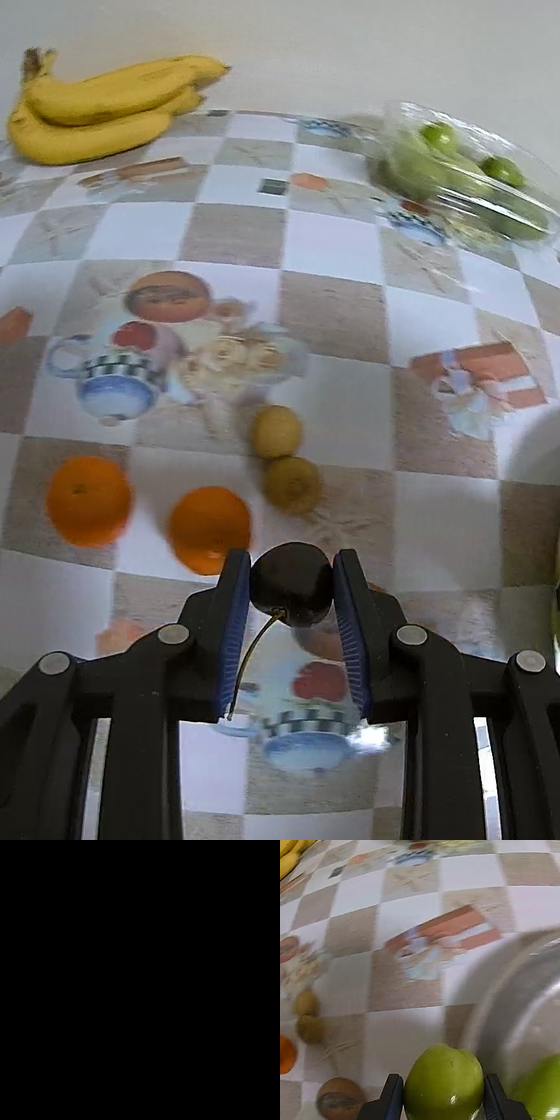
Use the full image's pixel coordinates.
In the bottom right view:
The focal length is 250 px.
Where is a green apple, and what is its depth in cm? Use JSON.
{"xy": [443, 1095], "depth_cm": 10.5}
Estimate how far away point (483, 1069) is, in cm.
15.6
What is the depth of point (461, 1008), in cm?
19.1
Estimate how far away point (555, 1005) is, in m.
0.173
